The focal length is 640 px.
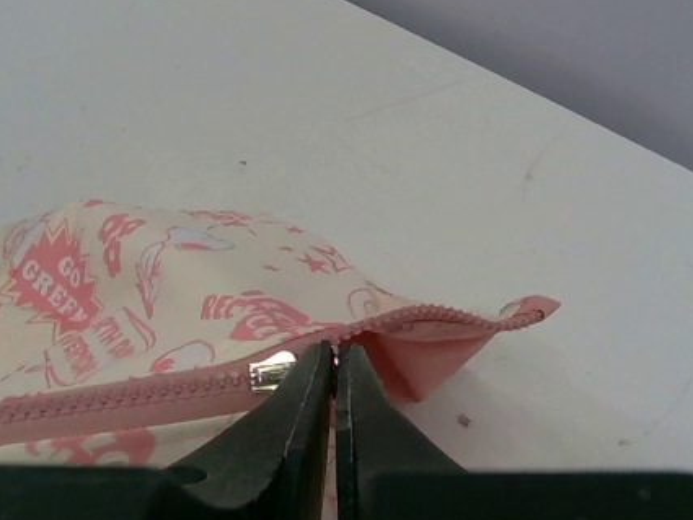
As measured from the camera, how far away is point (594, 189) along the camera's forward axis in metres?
0.375

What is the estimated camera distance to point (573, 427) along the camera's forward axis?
0.291 metres

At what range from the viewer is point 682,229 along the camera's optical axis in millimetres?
355

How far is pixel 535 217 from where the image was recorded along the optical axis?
365 mm

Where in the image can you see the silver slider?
(273, 372)

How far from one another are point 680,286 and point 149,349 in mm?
270

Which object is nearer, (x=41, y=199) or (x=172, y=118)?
(x=41, y=199)

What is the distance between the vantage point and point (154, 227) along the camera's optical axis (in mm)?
278

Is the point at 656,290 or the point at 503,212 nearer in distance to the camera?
the point at 656,290

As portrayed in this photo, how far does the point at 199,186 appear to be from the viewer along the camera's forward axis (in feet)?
1.281

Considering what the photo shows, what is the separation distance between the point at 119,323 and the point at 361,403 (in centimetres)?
19.2

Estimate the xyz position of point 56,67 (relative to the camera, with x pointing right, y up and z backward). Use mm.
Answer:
(-207, 137, -465)

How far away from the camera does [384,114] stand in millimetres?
420

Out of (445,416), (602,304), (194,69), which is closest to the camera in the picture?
(445,416)

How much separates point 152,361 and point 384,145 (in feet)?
0.702

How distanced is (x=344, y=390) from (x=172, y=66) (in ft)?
1.317

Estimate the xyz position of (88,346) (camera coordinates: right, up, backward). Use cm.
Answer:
(-10.9, -3.7, -27.1)

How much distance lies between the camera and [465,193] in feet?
1.240
